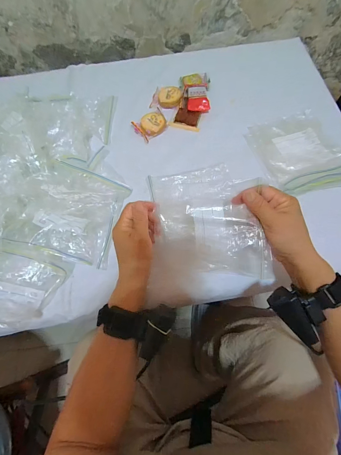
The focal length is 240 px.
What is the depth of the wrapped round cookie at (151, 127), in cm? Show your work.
Endpoints: (135, 132), (164, 116)
True span ≈ 6.9 cm
Span in the image = sqrt((164 - 135)^2 + (132 - 116)^2) = 33 px
Distance = focal length * true span / span in the image = 240 * 6.9 / 33 = 50.2 cm
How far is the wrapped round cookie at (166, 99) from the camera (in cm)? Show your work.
Endpoints: (152, 97), (181, 97)
True span ≈ 6.4 cm
Span in the image = 181 - 152 = 29 px
Distance = focal length * true span / span in the image = 240 * 6.4 / 29 = 53.0 cm
